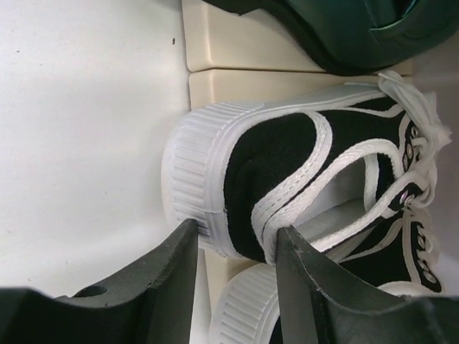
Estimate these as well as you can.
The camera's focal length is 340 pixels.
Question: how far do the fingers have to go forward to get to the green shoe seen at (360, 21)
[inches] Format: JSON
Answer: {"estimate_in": 4.0}

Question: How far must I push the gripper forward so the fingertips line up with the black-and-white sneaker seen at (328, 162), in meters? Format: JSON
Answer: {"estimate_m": 0.010}

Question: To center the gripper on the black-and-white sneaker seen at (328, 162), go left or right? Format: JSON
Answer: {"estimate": "right"}

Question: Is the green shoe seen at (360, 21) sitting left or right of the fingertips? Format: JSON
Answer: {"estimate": "right"}

